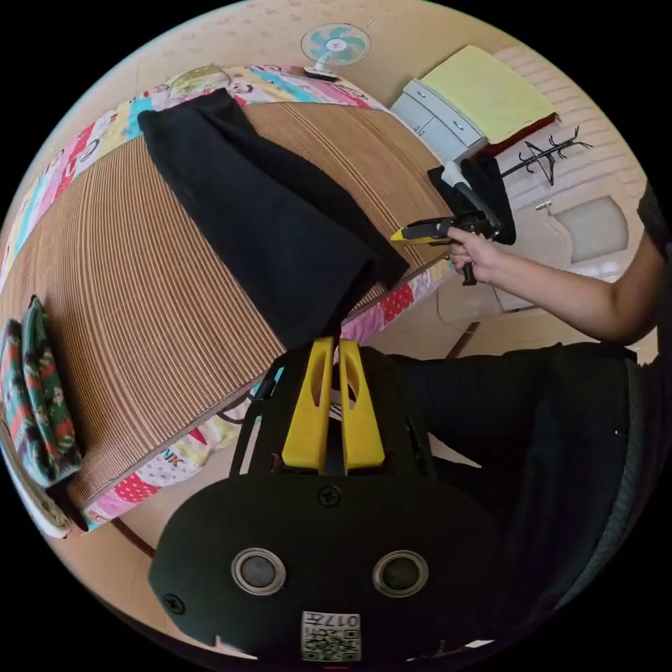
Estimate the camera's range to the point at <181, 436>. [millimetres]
272 millimetres
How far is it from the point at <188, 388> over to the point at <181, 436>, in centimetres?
9.7 centimetres
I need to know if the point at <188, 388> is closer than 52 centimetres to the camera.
yes
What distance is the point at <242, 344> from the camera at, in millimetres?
342 millimetres
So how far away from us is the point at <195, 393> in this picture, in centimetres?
29.5 centimetres
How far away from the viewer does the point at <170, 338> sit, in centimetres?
28.3 centimetres
